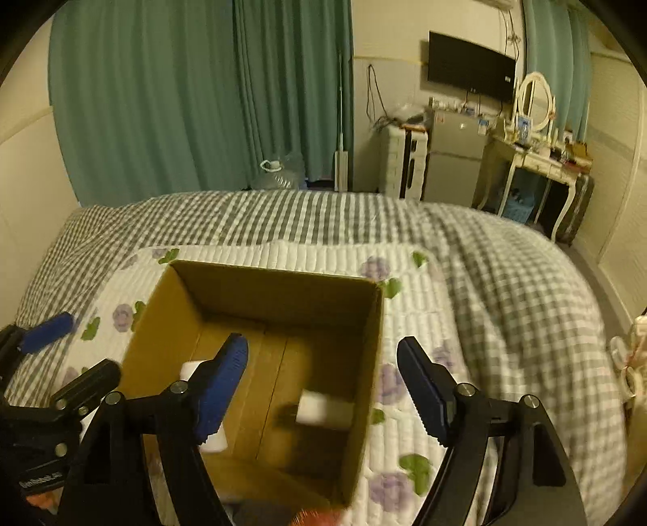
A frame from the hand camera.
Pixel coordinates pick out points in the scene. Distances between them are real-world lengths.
> What's the distance between the spot at pixel (429, 274) and the spot at pixel (220, 322)?
It comes to 29.0 cm.
> Depth to the spot at pixel (429, 274), please.
Its depth is about 32.7 cm.
> Roughly how far is the spot at pixel (478, 338) from the spot at pixel (377, 149) in the actual scene?
I get 192.0 cm.
